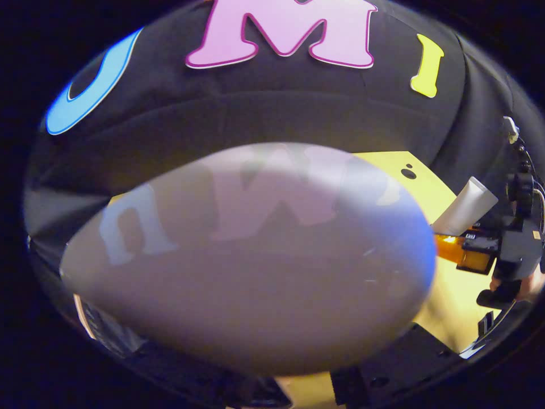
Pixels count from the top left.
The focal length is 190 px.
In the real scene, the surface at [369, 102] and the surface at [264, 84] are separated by 25.9 centimeters, point to point.
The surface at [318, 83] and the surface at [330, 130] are 15.7 centimeters apart.
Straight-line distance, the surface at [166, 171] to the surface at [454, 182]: 110.7 centimeters.
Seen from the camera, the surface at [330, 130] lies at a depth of 41.5 centimeters.
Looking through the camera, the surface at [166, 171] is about 41.8 centimeters away.
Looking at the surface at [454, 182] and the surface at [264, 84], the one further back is the surface at [454, 182].
